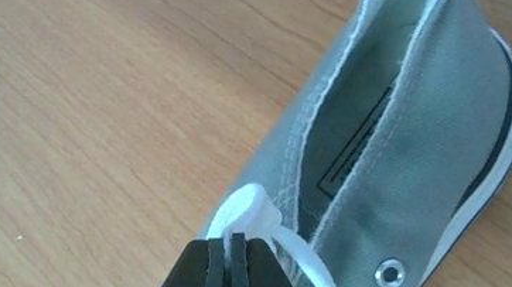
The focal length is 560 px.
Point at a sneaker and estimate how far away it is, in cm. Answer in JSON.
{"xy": [396, 143], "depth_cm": 14.8}
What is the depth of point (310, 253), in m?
0.122
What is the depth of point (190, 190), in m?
0.239
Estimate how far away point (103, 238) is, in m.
0.252
